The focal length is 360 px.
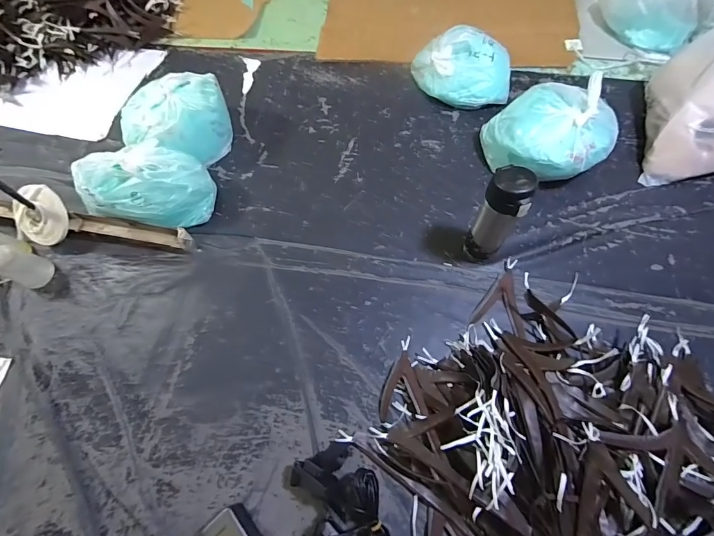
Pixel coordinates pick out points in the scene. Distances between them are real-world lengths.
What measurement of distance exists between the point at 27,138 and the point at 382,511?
4.062 feet

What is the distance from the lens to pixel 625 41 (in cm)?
96.5

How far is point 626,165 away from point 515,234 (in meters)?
0.323

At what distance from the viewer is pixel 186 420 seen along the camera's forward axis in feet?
2.092

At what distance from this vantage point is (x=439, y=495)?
0.555 m

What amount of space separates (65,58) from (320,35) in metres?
0.762

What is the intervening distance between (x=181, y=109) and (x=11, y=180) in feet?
1.797

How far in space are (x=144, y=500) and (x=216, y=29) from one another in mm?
1238

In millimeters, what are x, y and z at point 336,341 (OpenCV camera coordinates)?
(-38, 137, 676)

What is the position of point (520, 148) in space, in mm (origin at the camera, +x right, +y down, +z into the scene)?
(326, -238, 720)

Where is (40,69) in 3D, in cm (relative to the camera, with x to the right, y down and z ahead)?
(-94.4, -59.2, 107.9)

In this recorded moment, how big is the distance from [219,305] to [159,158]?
0.325m

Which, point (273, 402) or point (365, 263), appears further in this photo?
point (365, 263)

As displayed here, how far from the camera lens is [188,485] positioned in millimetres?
591

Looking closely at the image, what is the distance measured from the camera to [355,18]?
1.117 meters

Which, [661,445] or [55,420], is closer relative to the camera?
[661,445]

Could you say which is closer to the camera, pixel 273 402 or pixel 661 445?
pixel 661 445

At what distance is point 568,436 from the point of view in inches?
21.08

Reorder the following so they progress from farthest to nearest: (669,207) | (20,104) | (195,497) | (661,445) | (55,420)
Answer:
(20,104) > (669,207) > (55,420) > (195,497) > (661,445)

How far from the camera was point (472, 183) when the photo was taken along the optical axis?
2.624 ft

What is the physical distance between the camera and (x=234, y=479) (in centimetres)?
59.1

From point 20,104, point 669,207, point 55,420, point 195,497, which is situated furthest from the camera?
point 20,104

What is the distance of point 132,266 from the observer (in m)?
0.772
